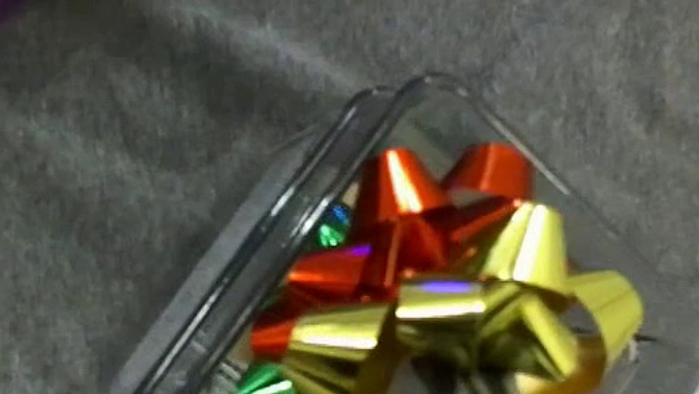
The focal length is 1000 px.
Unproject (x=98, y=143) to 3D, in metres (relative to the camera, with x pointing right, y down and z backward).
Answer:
(-0.069, -0.015, -0.273)

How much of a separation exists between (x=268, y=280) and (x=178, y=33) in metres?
0.109

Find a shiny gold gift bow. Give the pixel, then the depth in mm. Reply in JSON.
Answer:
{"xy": [441, 317], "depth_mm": 160}

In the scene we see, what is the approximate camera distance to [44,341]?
0.265m

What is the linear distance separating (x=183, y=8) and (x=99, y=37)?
25 millimetres

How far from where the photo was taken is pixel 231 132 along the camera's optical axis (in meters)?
0.287

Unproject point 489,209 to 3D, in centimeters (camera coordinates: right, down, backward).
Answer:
(2.5, 0.3, -17.9)

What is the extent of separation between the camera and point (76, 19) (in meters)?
0.271

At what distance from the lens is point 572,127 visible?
13.14 inches

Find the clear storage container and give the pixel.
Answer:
[249, 262]

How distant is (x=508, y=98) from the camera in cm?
32.4

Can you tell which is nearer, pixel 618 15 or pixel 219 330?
pixel 219 330

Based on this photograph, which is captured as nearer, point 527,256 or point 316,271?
point 527,256

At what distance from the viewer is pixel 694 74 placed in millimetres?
354

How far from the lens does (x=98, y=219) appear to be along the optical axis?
0.271 m

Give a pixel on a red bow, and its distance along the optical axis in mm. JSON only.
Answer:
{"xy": [398, 200], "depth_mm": 188}

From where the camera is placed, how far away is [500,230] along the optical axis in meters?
0.168

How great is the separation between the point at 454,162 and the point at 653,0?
0.170 metres

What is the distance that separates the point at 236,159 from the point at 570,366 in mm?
150

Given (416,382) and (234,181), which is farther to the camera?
(234,181)
